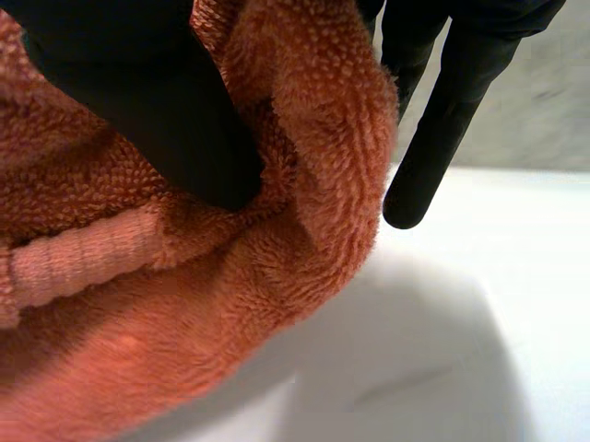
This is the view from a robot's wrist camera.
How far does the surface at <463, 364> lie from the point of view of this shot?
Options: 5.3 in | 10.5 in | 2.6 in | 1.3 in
5.3 in
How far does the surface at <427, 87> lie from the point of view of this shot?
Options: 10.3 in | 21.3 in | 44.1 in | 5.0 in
21.3 in
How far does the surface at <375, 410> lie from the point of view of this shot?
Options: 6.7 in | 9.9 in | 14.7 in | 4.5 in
4.5 in
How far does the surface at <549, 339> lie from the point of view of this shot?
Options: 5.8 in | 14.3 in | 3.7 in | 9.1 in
5.8 in
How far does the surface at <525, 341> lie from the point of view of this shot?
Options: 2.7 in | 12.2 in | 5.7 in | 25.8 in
5.7 in
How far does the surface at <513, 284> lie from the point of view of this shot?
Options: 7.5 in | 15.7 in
7.5 in
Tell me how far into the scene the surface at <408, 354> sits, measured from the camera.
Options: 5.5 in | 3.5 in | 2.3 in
5.5 in
